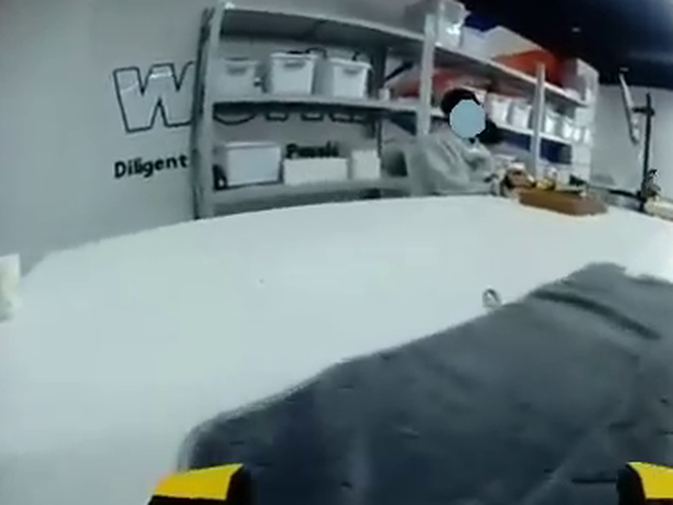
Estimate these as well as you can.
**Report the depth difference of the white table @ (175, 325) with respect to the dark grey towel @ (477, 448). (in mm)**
About 195 mm

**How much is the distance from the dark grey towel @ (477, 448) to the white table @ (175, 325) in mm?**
About 325 mm

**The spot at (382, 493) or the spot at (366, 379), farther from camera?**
The spot at (366, 379)

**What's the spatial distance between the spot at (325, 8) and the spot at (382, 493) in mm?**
About 3272 mm

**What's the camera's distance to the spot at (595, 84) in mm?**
About 4087 mm

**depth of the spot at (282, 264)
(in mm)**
About 575 mm

